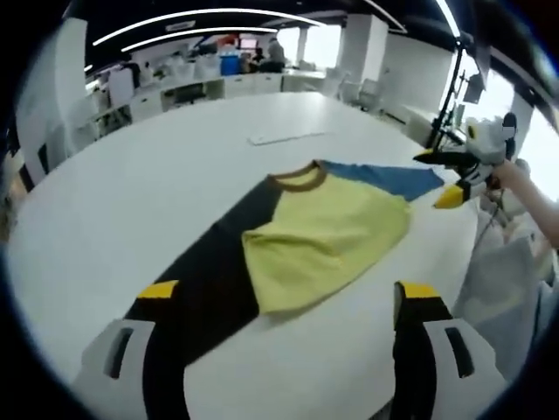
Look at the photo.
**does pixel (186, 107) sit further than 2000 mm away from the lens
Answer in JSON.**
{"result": false}

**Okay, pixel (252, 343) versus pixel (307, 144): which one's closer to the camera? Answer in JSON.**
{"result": "pixel (252, 343)"}

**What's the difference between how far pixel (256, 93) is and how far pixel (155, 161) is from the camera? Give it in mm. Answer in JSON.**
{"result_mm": 1676}

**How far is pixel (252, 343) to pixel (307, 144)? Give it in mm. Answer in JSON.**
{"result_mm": 473}

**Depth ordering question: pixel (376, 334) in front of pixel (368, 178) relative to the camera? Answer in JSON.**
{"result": true}

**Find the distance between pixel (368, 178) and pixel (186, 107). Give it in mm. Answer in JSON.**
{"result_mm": 888}

